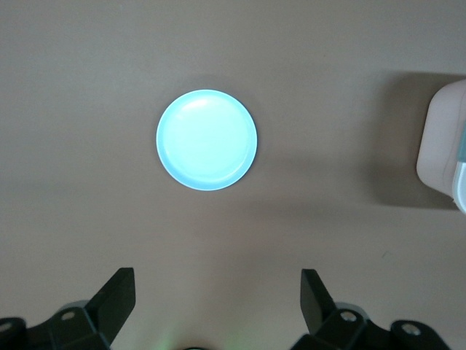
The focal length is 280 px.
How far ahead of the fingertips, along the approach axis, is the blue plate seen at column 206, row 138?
About 37.7 centimeters, forward only.
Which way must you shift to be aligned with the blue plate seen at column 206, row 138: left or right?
Easy: left.
